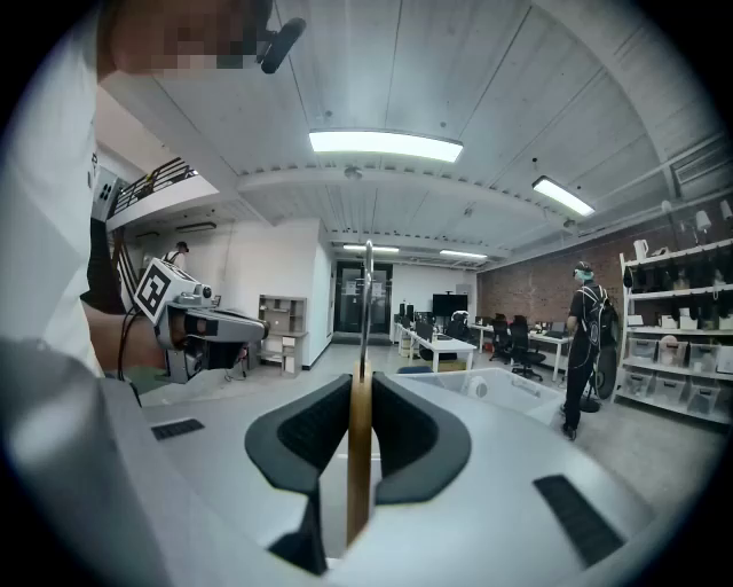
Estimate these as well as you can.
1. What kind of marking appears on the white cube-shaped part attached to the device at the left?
A black-and-white square fiducial-style pattern
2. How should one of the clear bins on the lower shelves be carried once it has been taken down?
Level, with both hands
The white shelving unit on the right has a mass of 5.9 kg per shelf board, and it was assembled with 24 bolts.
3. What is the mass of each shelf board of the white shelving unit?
Each shelf board has a mass of 5.9 kg.
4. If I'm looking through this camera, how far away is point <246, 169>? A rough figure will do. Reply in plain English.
Approximately 168 cm.
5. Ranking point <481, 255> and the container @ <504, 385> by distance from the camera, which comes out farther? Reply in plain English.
Farther: point <481, 255>
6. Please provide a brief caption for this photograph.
Gripper holding a thin object in a workshop
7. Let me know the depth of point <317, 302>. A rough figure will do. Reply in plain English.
The depth is 334 cm.
